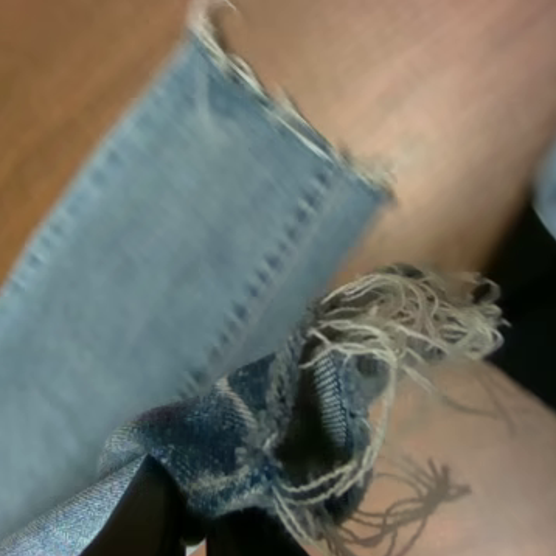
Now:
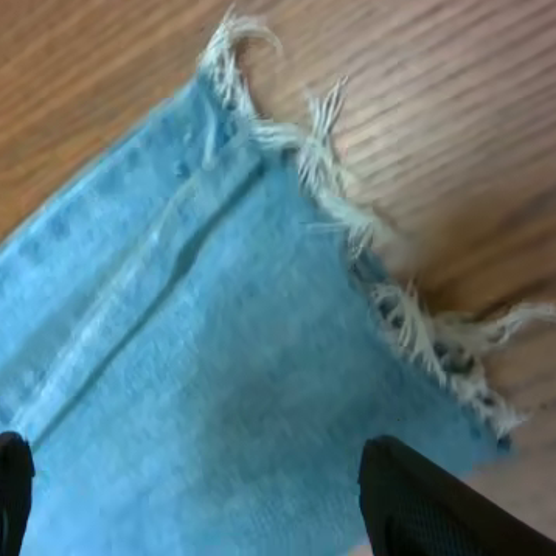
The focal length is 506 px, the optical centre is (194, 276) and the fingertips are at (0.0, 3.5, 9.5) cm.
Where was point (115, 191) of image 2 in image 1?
[147, 124]
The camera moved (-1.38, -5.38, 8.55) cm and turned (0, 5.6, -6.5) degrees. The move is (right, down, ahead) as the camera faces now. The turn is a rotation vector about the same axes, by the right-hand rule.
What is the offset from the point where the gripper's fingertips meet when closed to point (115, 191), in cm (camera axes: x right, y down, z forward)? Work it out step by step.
Same point in image 1: (147, 124)
Lens distortion: small
With the camera's turn undone = (147, 124) rotated by (0, -5.6, 6.5) degrees = (114, 115)
Shift in y = 115 - 191 = -76 px
Pixels from centre = 115 - 276 = -161 px
Depth = (focal length * move down - pixels from centre * move ahead) / shift = (506 * (-5.38) - (-161) * 8.55) / (-76) = (-2722.28 - (-1376.55)) / (-76) = -1345.73 / (-76) = 17.7 cm
Right of the camera = (x - centre x) * depth / focal length = (115 - 194) * 17.7 / 506 = -2.8 cm
Down from the camera = (y - centre y) * depth / focal length = (191 - 276) * 17.7 / 506 = -3.0 cm
From the fingertips = (right, down, depth) - fingertips = (-2.8, -3.0, 17.7) - (0.0, 3.5, 9.5) = (-2.8, -6.5, 8.2) cm
Between the fingers? no
